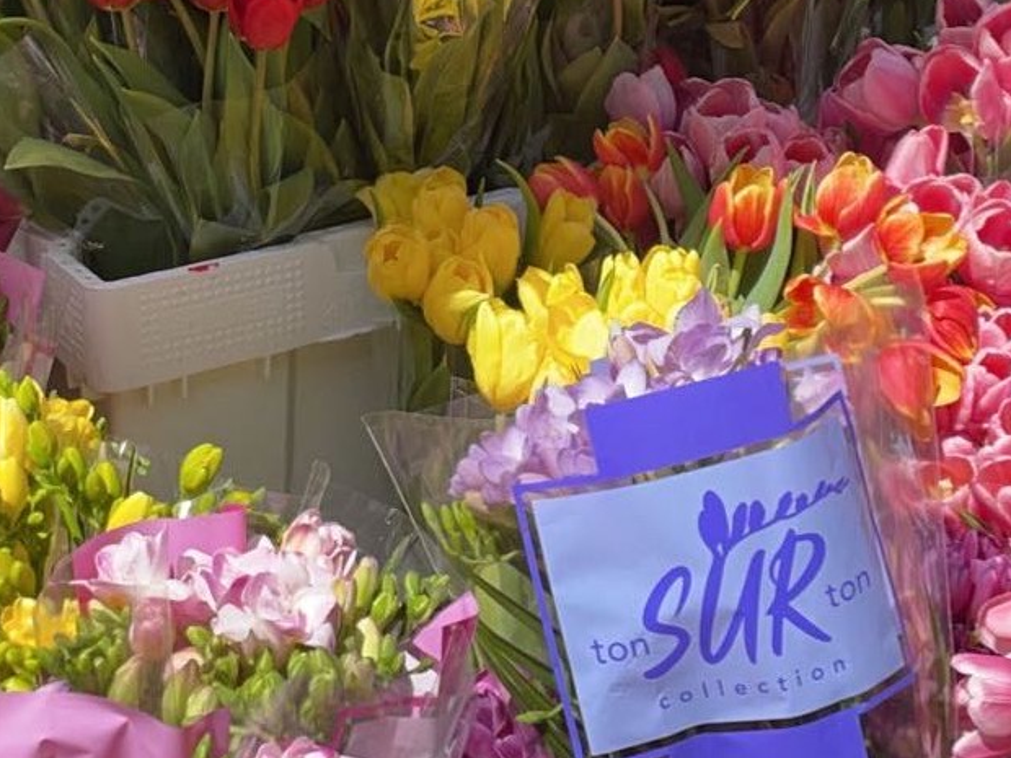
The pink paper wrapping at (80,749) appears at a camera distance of 194 cm.
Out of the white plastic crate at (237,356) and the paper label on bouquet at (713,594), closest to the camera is the paper label on bouquet.
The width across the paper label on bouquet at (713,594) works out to 19 cm.
